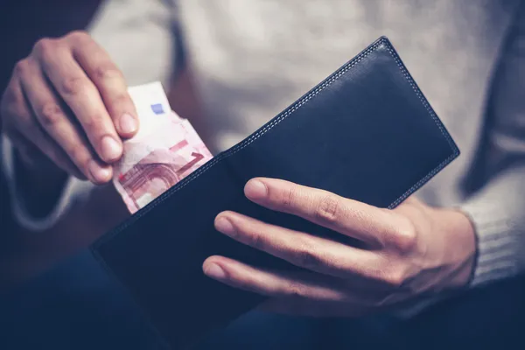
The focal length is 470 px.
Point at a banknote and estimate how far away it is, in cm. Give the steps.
Pixel: (157, 150)
Edges: (135, 212), (161, 85)
Apparent span = sqrt((161 - 135)^2 + (212 - 85)^2) = 130 px
True span ≈ 7.6 cm
Distance from the camera = focal length * true span / apparent span = 470 * 7.6 / 130 = 27.5 cm
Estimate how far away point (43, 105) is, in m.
0.29
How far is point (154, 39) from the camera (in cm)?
39.0
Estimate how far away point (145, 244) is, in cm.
25.5
